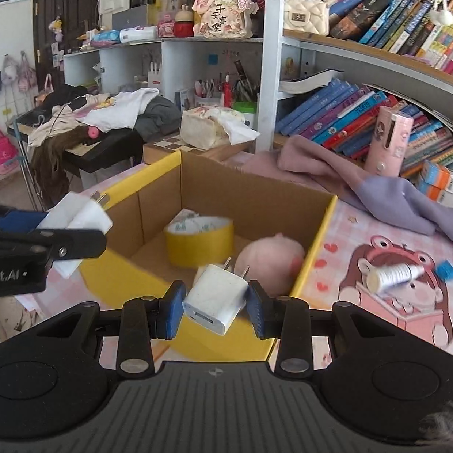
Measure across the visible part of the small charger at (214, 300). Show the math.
Real span ≈ 3.0 cm
Opposite edges: (199, 324), (233, 273)
Apparent span = √((233 − 199)² + (324 − 273)²) = 61 px
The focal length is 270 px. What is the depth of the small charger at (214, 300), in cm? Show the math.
Depth = focal length × real span ÷ apparent span = 270 × 3.0 ÷ 61 = 13.3 cm
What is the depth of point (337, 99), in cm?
57.2
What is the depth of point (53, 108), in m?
0.819
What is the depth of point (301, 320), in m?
0.078
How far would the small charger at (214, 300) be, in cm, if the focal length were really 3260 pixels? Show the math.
Depth = focal length × real span ÷ apparent span = 3260 × 3.0 ÷ 61 = 160.3 cm
